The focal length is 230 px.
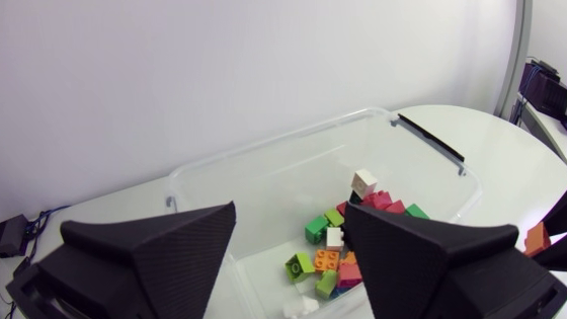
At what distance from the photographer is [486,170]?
0.392m

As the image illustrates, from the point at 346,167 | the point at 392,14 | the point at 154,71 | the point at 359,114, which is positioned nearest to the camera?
the point at 359,114

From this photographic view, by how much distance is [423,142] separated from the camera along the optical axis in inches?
9.06

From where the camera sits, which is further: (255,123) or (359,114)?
(255,123)

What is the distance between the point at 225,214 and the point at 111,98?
427mm

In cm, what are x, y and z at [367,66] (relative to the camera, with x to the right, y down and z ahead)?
(21.2, -23.6, 52.3)

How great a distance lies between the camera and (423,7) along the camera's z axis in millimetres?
459

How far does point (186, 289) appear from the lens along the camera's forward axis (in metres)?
0.062

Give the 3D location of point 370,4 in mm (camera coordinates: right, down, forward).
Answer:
(201, -359, 418)

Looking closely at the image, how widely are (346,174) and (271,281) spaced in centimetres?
18.7

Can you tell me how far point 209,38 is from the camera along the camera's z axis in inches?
14.31

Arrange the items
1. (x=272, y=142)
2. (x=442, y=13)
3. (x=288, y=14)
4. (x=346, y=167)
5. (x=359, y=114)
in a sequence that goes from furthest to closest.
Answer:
(x=442, y=13)
(x=288, y=14)
(x=346, y=167)
(x=359, y=114)
(x=272, y=142)

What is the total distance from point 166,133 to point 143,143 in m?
0.061

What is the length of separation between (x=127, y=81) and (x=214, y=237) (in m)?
0.416

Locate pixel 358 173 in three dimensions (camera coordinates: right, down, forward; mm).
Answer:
(108, 21, 317)

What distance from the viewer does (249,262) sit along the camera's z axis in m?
0.318

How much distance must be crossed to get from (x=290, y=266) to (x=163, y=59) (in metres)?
0.408

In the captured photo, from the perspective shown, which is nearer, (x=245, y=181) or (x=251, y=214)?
(x=245, y=181)

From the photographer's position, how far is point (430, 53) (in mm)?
569

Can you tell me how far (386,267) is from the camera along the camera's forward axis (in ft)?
0.220

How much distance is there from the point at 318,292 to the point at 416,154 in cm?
21.3

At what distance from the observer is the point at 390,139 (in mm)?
279

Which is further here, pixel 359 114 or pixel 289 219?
pixel 289 219
